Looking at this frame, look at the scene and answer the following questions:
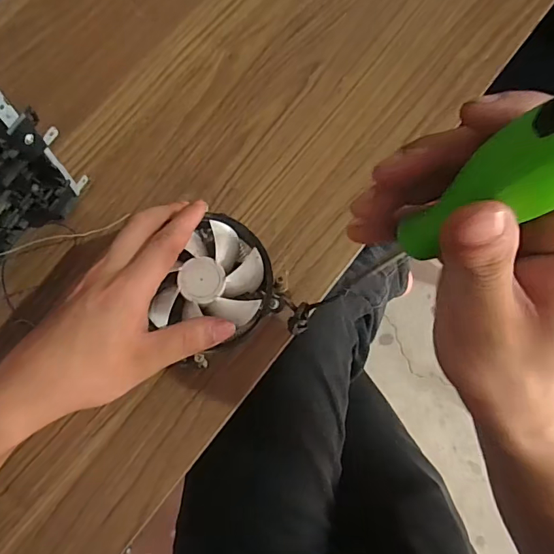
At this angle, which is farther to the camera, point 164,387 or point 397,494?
point 397,494

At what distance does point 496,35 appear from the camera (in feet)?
1.474

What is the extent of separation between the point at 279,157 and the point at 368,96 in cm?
10.4

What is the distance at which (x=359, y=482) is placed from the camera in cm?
45.4

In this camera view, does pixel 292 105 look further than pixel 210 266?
Yes

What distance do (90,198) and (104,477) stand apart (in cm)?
22.4

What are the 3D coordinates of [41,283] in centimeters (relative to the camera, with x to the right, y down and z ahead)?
(-19.5, 0.6, 34.3)

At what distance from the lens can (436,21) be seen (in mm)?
447

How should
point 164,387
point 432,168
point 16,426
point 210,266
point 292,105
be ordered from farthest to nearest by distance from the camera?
point 292,105 > point 164,387 > point 210,266 > point 16,426 > point 432,168

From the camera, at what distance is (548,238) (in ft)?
0.573

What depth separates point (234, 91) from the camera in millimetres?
407

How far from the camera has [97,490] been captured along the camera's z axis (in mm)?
304

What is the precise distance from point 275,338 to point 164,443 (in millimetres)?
115

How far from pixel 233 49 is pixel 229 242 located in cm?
22.1

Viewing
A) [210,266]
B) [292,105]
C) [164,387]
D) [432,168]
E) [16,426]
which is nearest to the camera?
[432,168]

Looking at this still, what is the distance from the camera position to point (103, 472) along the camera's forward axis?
308mm

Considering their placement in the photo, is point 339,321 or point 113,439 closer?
point 113,439

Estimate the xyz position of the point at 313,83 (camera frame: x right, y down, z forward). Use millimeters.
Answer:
(29, -177, 417)

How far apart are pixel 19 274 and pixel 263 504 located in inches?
11.77

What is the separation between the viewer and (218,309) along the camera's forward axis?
28.5 centimetres

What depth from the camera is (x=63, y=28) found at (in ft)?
1.333

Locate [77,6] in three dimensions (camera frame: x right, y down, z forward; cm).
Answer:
(-19.6, -26.3, 41.5)
